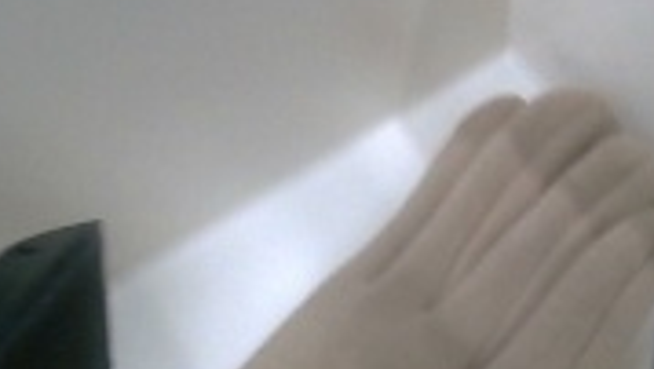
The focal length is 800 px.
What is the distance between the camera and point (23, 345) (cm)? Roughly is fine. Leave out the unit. 7
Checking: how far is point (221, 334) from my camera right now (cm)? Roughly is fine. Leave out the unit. 25
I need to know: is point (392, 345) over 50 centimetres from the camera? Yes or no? no
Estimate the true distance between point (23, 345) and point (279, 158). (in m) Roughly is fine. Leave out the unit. 0.20
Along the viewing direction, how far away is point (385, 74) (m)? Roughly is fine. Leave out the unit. 0.27
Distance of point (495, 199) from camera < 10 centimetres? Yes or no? no
